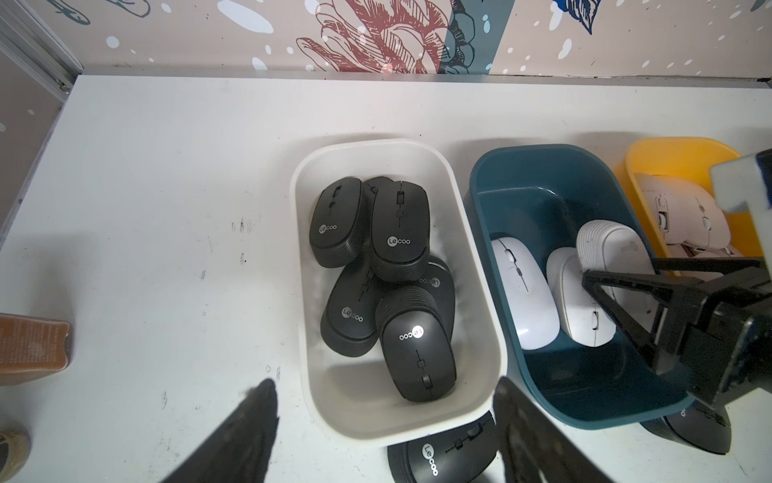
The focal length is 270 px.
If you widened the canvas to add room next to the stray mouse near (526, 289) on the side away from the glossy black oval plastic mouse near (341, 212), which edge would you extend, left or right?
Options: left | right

right

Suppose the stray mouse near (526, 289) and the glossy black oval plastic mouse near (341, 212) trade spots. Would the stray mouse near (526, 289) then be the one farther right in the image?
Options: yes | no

no

